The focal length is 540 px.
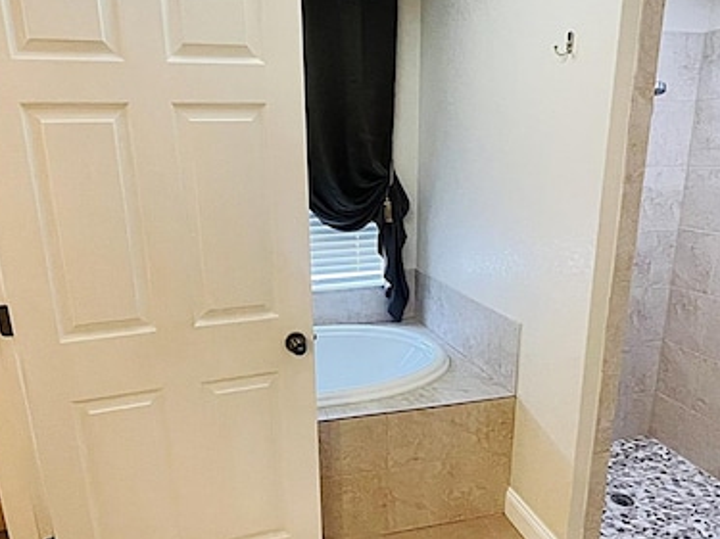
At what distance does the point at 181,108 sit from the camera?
1393 millimetres

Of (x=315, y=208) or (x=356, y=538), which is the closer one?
(x=356, y=538)

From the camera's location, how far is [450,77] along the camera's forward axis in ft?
8.33

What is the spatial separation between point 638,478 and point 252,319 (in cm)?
200

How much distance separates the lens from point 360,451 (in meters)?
2.02

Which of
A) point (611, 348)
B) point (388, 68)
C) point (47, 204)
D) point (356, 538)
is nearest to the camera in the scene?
point (47, 204)

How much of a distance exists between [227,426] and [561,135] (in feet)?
4.51

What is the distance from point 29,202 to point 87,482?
31.0 inches

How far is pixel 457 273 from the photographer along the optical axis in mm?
2602

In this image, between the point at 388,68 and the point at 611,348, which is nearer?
the point at 611,348

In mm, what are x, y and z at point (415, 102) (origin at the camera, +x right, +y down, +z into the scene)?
(303, -902, 2951)

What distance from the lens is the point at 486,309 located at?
7.60ft

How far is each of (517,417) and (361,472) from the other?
25.3 inches

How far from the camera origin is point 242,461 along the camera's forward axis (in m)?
1.66

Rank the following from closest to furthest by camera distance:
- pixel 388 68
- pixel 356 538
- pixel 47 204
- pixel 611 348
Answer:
pixel 47 204, pixel 611 348, pixel 356 538, pixel 388 68

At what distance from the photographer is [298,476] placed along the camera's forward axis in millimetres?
1729

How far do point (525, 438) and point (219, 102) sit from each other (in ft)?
5.27

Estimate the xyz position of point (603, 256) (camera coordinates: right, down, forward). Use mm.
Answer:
(725, -39, 1600)

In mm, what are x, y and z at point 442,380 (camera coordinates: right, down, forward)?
(349, 470, 2274)

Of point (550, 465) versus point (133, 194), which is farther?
point (550, 465)

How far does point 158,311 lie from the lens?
58.3 inches

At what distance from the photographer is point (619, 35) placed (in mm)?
1465

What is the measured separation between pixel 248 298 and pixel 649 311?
201 centimetres
